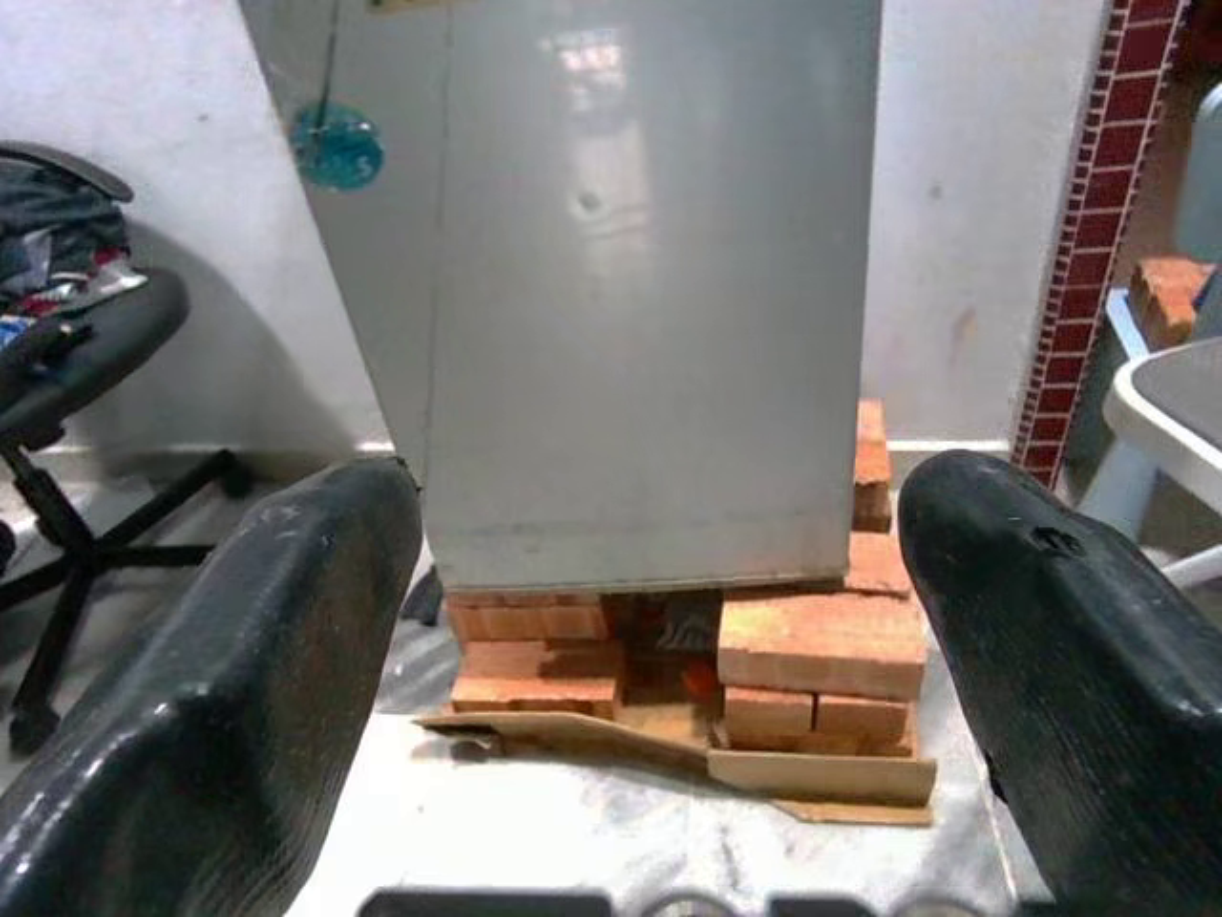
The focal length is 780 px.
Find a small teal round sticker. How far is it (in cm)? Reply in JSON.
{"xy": [337, 148], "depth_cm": 61.7}
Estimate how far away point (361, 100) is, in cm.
59.4
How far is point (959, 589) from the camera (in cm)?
8.8
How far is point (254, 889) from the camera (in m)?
0.064
